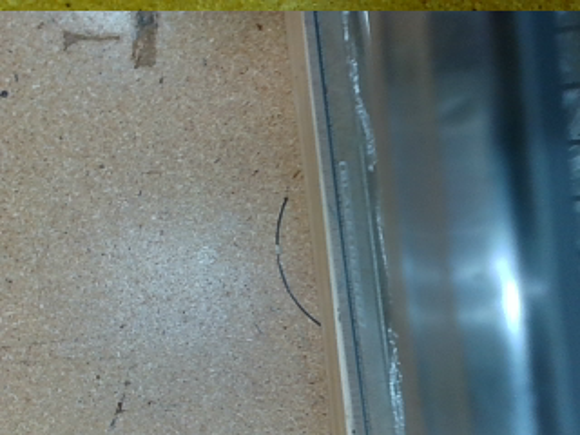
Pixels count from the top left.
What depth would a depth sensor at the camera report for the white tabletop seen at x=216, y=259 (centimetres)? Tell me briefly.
I can't tell, because I don't see any white tabletop.
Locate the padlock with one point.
This image doesn't seem to have a padlock in it.
